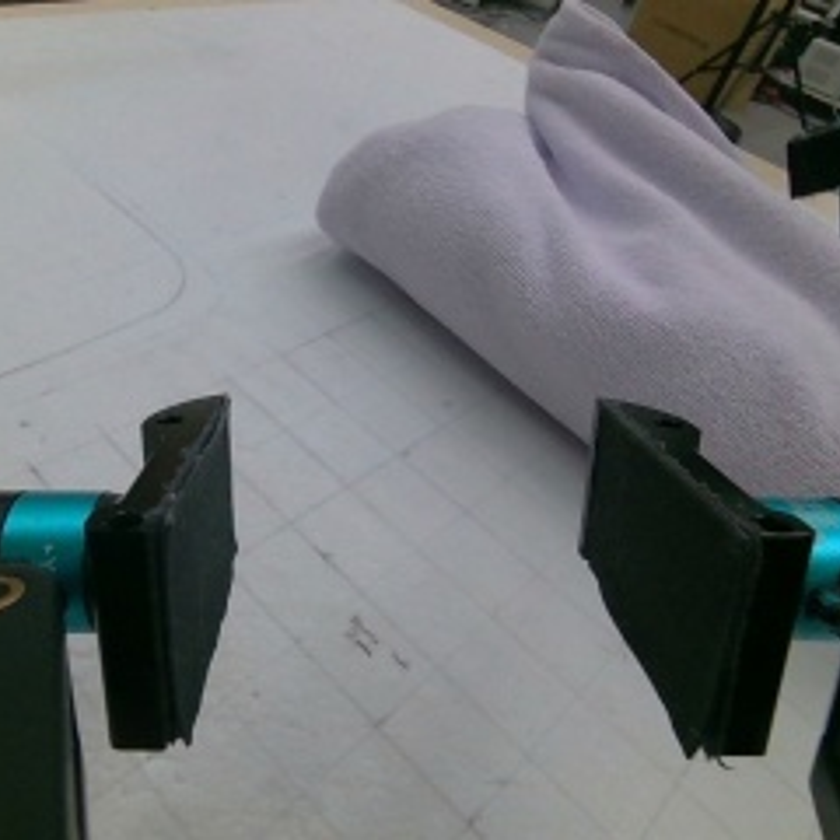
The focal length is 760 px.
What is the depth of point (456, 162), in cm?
23.0
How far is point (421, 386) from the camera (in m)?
0.23
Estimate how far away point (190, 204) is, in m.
0.28
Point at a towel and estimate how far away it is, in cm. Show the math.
Position in the image: (568, 222)
Endpoints: (558, 418), (764, 189)
Span in pixels = sqrt((764 - 558)^2 + (418 - 189)^2) = 308 px
Actual span ≈ 9.3 cm
Distance = focal length * actual span / span in pixels = 760 * 9.3 / 308 = 22.9 cm
